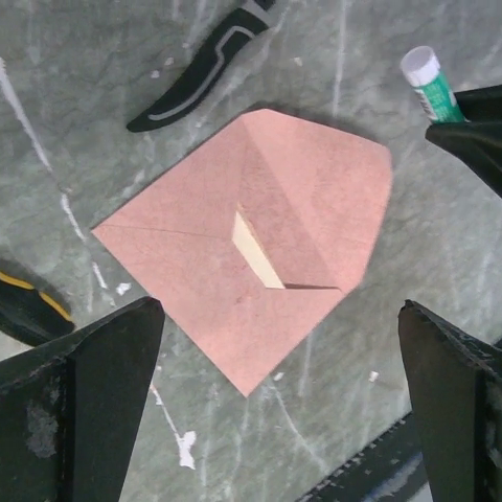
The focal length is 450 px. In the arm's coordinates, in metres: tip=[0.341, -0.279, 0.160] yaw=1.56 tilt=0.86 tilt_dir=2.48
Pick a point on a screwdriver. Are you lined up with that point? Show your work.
Screwdriver: pixel (19, 309)
Spot straight below the gripper: (146, 234)
Error right in the picture ≈ -0.069 m
Error up in the picture ≈ -0.027 m
Picture right, in the arm's axes = (cos(yaw), sin(yaw)) = (cos(1.56), sin(1.56)) = (0.011, 1.000)
Picture up, in the arm's axes = (-sin(yaw), cos(yaw)) = (-1.000, 0.011)
Move = error right · picture right + error up · picture up = -0.069 · (0.011, 1.000) + (-0.027) · (-1.000, 0.011) = (0.026, -0.069) m
Target = tip + move = (0.341, -0.279) + (0.026, -0.069) = (0.367, -0.348) m
Length of the move = √(0.026² + (-0.069)²) = 0.074 m
Lined up (within 0.02 m)? 0.074 ≥ 0.02, so no
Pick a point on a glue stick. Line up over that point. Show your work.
Glue stick: pixel (419, 65)
Spot straight below the gripper: (146, 234)
Error right in the picture ≈ 0.135 m
Error up in the picture ≈ 0.096 m
Picture right, in the arm's axes = (cos(yaw), sin(yaw)) = (cos(1.56), sin(1.56)) = (0.011, 1.000)
Picture up, in the arm's axes = (-sin(yaw), cos(yaw)) = (-1.000, 0.011)
Move = error right · picture right + error up · picture up = 0.135 · (0.011, 1.000) + 0.096 · (-1.000, 0.011) = (-0.095, 0.136) m
Target = tip + move = (0.341, -0.279) + (-0.095, 0.136) = (0.246, -0.143) m
Length of the move = √((-0.095)² + 0.136²) = 0.166 m
Lined up before moving (within 0.02 m)? 0.166 ≥ 0.02, so no
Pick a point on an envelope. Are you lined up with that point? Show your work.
Envelope: pixel (241, 240)
Spot straight below the gripper: (146, 234)
Error right in the picture ≈ 0.061 m
Error up in the picture ≈ -0.009 m
Picture right, in the arm's axes = (cos(yaw), sin(yaw)) = (cos(1.56), sin(1.56)) = (0.011, 1.000)
Picture up, in the arm's axes = (-sin(yaw), cos(yaw)) = (-1.000, 0.011)
Move = error right · picture right + error up · picture up = 0.061 · (0.011, 1.000) + (-0.009) · (-1.000, 0.011) = (0.010, 0.061) m
Target = tip + move = (0.341, -0.279) + (0.010, 0.061) = (0.351, -0.218) m
Length of the move = √(0.010² + 0.061²) = 0.062 m
Lined up (within 0.02 m)? 0.062 ≥ 0.02, so no
